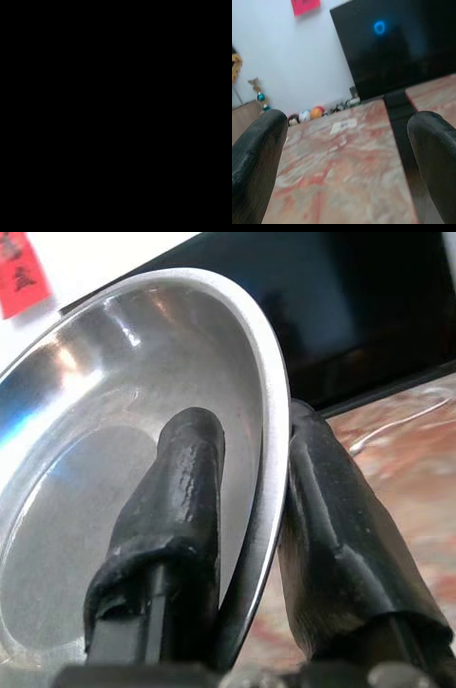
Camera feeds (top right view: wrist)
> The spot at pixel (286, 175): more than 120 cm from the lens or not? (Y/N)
N
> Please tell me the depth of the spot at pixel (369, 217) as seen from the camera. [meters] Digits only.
0.278
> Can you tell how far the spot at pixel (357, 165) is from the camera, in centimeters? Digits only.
41.4
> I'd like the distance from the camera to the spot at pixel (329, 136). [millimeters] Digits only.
630
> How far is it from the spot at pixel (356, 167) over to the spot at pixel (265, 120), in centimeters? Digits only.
35.1
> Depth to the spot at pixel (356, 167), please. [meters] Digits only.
0.408
